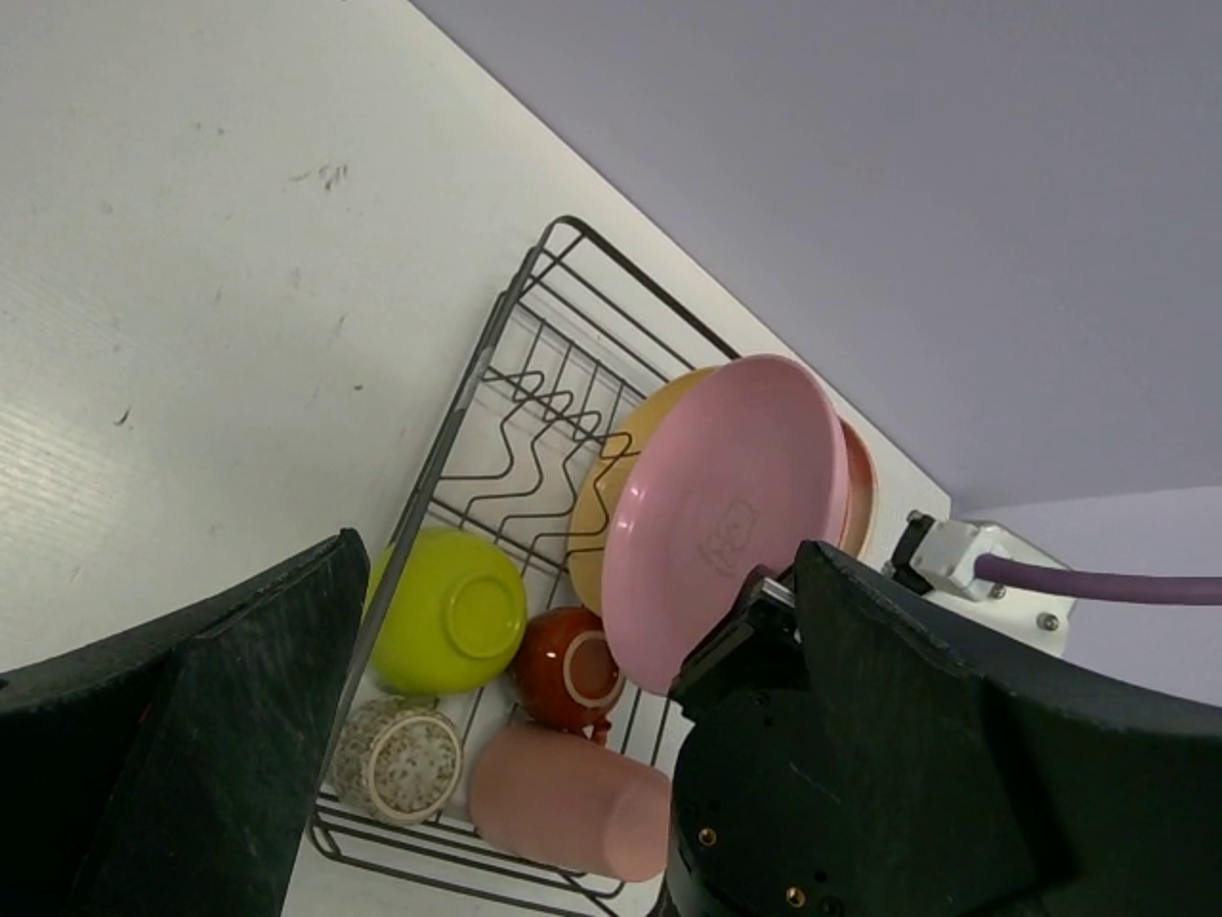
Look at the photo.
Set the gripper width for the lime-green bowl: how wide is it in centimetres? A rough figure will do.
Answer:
8 centimetres
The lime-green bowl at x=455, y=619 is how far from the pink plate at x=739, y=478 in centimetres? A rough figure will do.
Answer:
19 centimetres
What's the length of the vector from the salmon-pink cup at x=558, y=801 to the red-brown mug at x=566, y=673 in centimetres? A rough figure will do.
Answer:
8 centimetres
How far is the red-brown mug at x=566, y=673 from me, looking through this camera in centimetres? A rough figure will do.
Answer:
48 centimetres
